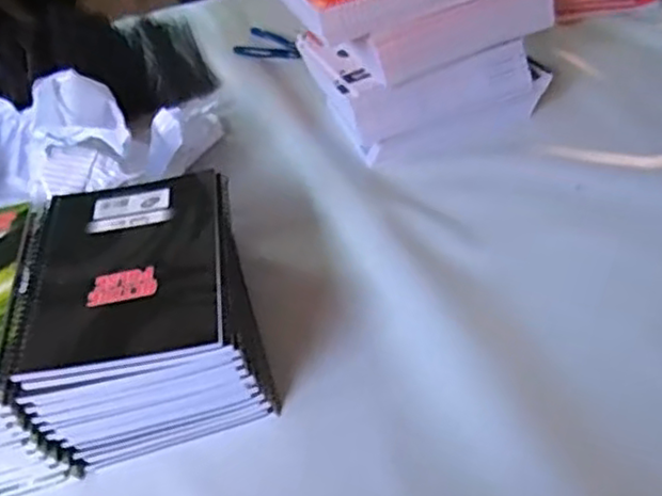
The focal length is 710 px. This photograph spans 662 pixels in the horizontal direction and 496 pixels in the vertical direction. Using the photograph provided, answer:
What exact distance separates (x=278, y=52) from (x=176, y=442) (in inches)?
23.25

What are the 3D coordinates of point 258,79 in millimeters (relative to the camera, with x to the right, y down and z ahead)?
(-95, -223, 938)

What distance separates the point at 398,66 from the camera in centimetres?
68.8

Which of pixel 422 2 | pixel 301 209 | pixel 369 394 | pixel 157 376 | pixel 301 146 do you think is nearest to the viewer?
pixel 157 376

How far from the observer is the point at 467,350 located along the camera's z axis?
23.16 inches

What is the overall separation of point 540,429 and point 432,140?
1.101 ft

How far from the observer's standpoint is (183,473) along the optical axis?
21.25 inches

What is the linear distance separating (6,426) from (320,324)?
10.18 inches

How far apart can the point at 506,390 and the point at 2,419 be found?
371mm

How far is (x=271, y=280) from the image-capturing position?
2.171 feet

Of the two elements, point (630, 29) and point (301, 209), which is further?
point (630, 29)

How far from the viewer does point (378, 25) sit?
2.162ft

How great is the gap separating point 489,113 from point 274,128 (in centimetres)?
25.4

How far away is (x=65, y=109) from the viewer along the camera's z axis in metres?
0.78

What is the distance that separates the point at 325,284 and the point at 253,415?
0.14 metres

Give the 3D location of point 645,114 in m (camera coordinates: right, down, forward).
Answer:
(0.351, -0.149, 0.804)

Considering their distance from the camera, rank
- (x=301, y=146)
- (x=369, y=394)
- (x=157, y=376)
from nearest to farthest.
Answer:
(x=157, y=376) → (x=369, y=394) → (x=301, y=146)

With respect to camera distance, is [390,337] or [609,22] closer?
[390,337]

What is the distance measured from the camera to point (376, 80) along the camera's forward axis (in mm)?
702

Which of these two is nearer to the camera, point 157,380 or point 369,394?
point 157,380

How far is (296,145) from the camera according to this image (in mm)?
822

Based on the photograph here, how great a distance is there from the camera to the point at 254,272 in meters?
0.67

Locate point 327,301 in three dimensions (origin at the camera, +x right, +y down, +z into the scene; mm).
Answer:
(-4, 48, 641)
